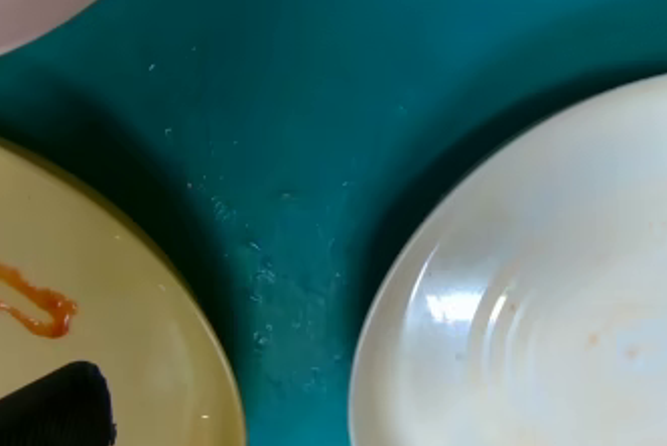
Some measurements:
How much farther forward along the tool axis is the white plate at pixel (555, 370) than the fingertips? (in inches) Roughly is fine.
3 inches
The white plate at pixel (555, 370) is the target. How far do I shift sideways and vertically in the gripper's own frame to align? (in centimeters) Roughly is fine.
right by 4 centimeters, down by 7 centimeters
